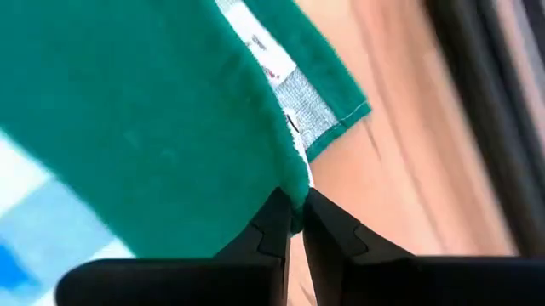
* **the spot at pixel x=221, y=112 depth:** 13.7 centimetres
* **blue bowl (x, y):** Not in the image
